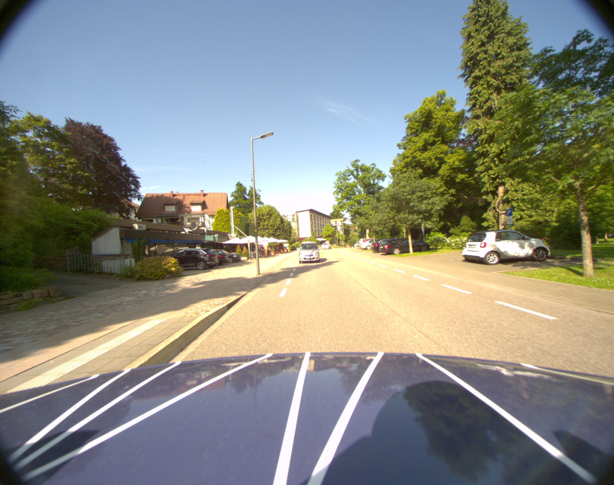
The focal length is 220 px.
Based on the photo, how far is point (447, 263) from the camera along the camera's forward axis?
39.0 ft

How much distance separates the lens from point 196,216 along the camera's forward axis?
160 feet

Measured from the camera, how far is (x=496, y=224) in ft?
77.9

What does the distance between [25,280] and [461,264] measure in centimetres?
1692

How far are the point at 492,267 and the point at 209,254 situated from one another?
53.4 feet

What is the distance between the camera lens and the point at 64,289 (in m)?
8.32

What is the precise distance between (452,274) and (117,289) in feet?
46.8

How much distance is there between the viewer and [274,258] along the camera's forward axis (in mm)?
25711

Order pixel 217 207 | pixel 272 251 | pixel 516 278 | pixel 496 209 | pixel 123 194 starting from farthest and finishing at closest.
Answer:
pixel 217 207
pixel 123 194
pixel 272 251
pixel 496 209
pixel 516 278

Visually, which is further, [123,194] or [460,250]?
[123,194]

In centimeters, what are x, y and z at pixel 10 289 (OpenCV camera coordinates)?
(-821, 124, 594)

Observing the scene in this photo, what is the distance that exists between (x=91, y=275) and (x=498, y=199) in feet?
112

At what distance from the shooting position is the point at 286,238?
47975mm

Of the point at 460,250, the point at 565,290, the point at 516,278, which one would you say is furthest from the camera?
the point at 460,250

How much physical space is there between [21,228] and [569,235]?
929 inches

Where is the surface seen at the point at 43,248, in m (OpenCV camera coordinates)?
(-13.05, 0.17, 10.62)

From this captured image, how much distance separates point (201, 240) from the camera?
77.6 ft

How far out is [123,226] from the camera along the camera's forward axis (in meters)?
17.7

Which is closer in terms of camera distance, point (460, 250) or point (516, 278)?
point (516, 278)

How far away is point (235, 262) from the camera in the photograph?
860 inches

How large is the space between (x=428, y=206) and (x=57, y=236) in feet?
74.3

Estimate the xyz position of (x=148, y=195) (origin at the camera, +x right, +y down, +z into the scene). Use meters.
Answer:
(-37.73, -11.59, 50.82)

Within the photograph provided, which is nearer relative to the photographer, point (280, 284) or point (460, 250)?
point (280, 284)
